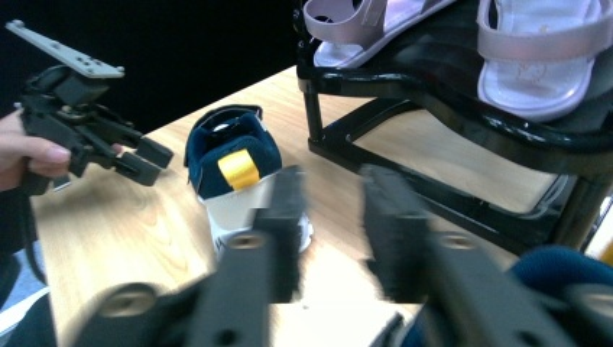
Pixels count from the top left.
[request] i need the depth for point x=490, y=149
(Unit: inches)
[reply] Estimated at 7.5 inches.
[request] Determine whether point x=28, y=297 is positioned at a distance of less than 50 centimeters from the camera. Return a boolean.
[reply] False
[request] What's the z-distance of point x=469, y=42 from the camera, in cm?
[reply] I'd say 23.9 centimeters.
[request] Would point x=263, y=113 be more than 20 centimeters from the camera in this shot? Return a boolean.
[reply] True
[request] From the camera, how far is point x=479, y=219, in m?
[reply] Depth: 0.247 meters.
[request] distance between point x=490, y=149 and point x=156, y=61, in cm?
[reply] About 107.4 centimeters apart.
